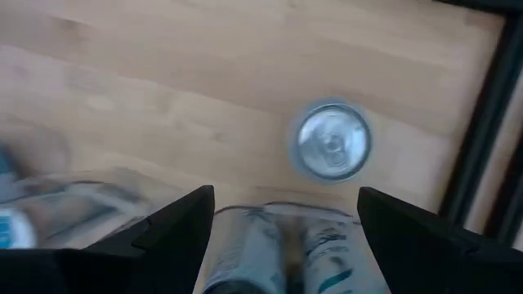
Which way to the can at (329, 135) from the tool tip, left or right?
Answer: To bring the tool in line with the can at (329, 135), nudge it right.
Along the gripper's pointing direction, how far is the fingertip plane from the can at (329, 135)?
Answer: The approach-axis offset between the TCP and the can at (329, 135) is 7.8 centimetres.
